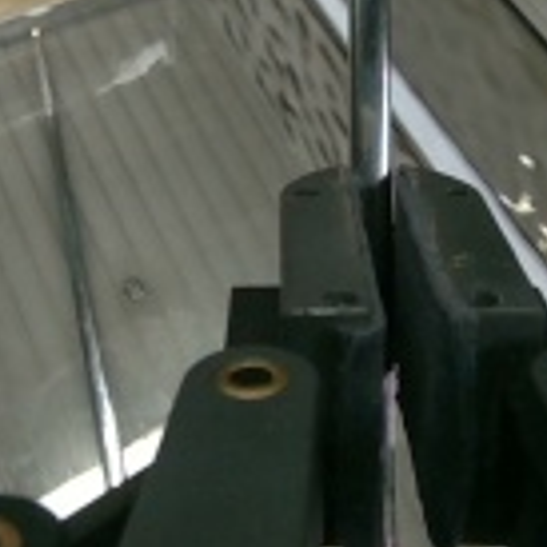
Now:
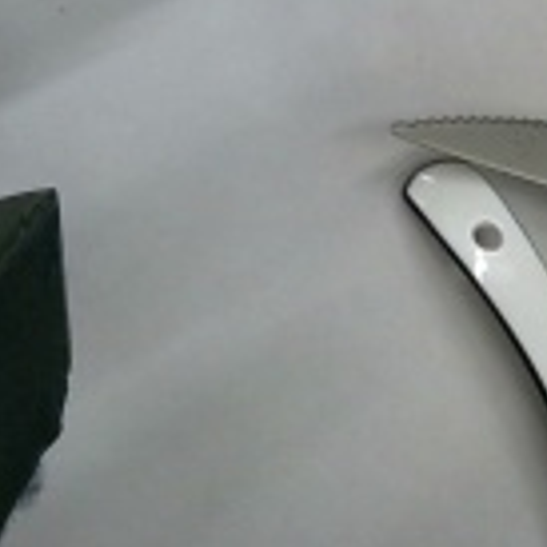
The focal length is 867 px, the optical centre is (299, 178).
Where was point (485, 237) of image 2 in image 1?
out of view
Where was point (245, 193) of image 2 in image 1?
out of view
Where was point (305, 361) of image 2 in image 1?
out of view
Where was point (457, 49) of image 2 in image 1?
out of view
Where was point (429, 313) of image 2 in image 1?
out of view
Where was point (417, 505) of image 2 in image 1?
out of view
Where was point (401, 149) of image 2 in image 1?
out of view
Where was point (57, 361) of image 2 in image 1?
on the gripper
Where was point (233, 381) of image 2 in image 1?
out of view
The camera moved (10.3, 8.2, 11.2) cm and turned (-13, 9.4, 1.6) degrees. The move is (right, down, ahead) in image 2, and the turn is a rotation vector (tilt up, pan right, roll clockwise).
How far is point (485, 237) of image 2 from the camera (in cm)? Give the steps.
In image 1: out of view, so can't triangulate
Depth ≈ 18.2 cm
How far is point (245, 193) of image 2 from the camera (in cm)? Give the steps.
In image 1: out of view, so can't triangulate
Depth ≈ 17.4 cm
